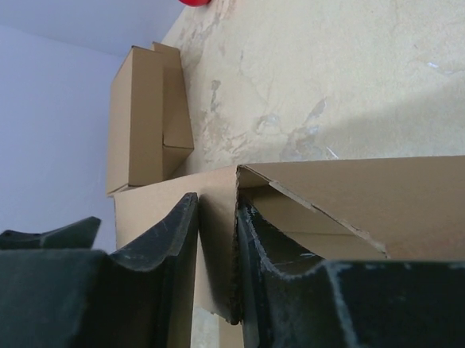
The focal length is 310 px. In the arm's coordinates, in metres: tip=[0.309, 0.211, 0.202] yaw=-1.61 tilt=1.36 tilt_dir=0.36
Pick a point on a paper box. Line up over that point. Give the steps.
Paper box: at (381, 208)
Going straight down, the gripper lands at: (429, 214)
Gap right in the image ≈ 0.070 m (as if seen from straight overhead; perspective puts the point's pixel left of the landing spot)
Gap up in the image ≈ -0.009 m
Image right, in the arm's axes = (cos(yaw), sin(yaw)) = (cos(-1.61), sin(-1.61)) = (-0.039, -0.999)
Image up, in the arm's axes = (-sin(yaw), cos(yaw)) = (0.999, -0.039)
Move = gap right * image right + gap up * image up = 0.070 * (-0.039, -0.999) + (-0.009) * (0.999, -0.039) = (-0.012, -0.070) m
Target = tip + move = (0.309, 0.211) + (-0.012, -0.070) = (0.297, 0.141) m
Distance to move = sqrt((-0.012)^2 + (-0.070)^2) = 0.071 m
Already lined up (within 0.02 m)? 0.071 >= 0.02, so no
